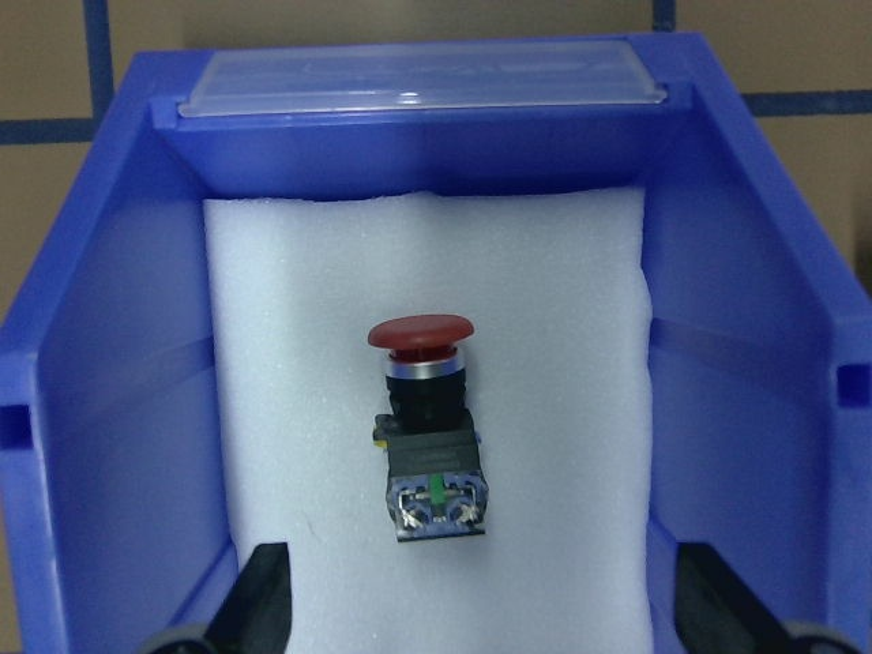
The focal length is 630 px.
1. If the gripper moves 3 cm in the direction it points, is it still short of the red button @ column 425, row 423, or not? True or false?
True.
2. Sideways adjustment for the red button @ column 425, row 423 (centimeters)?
Left by 1.8 cm.
